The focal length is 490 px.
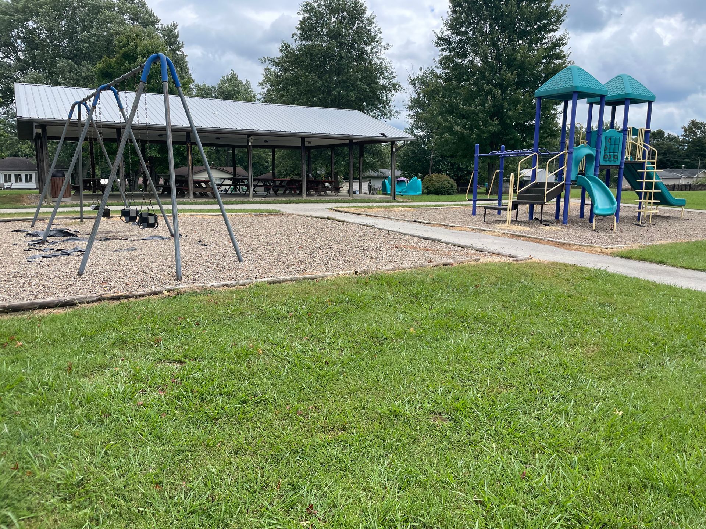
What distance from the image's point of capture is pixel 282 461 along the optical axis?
2.24 metres

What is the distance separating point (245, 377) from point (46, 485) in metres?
1.18

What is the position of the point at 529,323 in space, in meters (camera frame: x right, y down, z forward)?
(1.47, 0.49, 4.05)

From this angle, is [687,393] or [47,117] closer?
[687,393]

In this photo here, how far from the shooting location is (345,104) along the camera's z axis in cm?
3778

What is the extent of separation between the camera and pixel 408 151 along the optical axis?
46.3 metres

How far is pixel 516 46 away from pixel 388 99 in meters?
12.7

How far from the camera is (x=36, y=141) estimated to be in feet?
65.5

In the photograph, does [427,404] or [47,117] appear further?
[47,117]

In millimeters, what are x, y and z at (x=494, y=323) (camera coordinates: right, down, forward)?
(1178, 494, 4039)

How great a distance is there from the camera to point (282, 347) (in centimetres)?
342

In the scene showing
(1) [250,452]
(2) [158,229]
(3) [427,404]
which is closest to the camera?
(1) [250,452]

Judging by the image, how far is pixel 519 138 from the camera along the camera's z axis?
2716 cm

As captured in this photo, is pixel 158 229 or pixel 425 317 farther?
pixel 158 229

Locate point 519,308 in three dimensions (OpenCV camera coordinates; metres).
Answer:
(1.51, 0.40, 4.40)

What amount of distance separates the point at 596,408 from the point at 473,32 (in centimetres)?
3026

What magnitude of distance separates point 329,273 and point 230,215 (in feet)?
29.5

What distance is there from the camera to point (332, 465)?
223 centimetres

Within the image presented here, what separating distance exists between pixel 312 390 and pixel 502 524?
4.33 ft

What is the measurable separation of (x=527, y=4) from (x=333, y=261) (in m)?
27.5

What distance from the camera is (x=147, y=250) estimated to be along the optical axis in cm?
725

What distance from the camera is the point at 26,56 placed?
1473 inches

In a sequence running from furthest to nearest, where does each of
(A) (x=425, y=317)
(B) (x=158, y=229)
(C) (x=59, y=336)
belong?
(B) (x=158, y=229) → (A) (x=425, y=317) → (C) (x=59, y=336)
